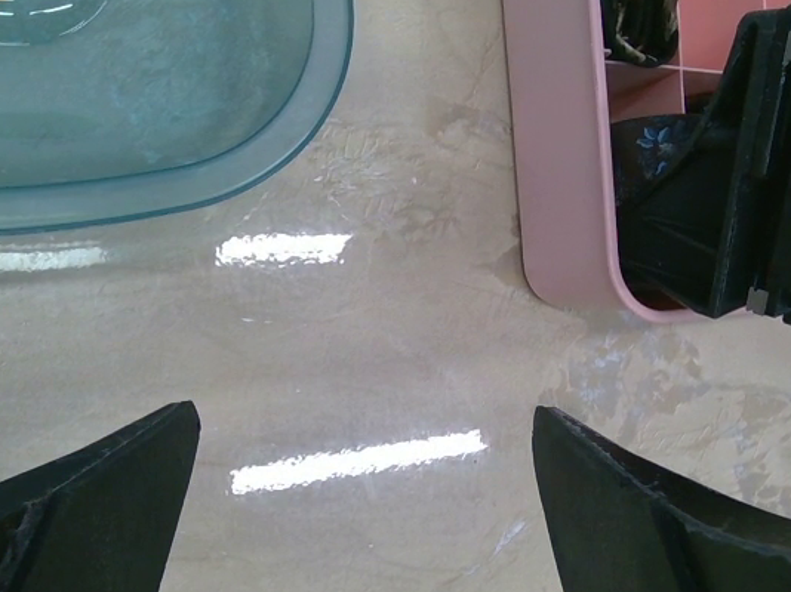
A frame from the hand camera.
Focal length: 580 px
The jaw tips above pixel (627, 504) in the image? Yes
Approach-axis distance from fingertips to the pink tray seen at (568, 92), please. 16.7 centimetres
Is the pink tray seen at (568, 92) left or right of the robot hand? Right
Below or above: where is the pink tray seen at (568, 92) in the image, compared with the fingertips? Above
